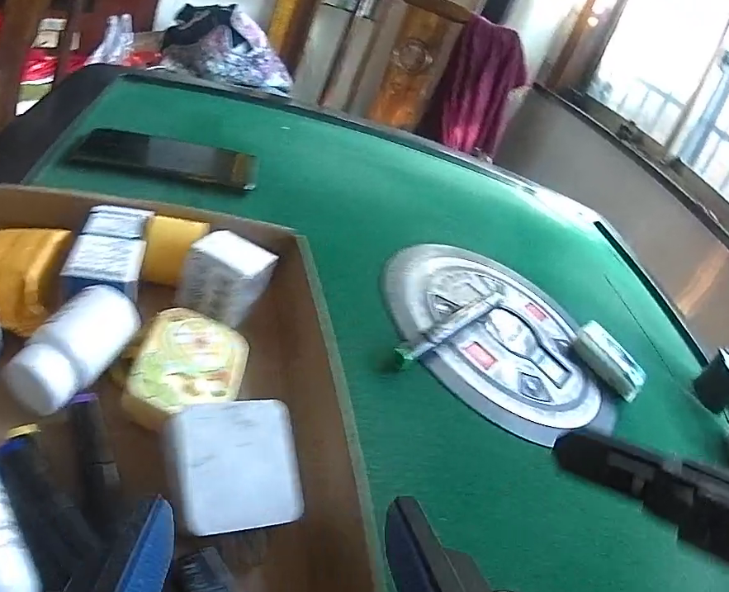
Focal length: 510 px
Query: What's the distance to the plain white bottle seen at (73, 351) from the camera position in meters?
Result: That's 0.179 meters.
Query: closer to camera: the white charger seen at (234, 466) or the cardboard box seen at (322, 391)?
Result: The white charger is nearer the lens.
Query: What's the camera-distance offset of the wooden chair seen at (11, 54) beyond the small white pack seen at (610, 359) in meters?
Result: 0.261 meters behind.
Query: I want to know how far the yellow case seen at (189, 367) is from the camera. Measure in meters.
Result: About 0.210 meters from the camera.
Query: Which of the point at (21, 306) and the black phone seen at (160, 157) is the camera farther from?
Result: The black phone seen at (160, 157) lies farther out.
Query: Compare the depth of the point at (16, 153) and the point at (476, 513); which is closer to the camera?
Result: The nearer one is the point at (476, 513).
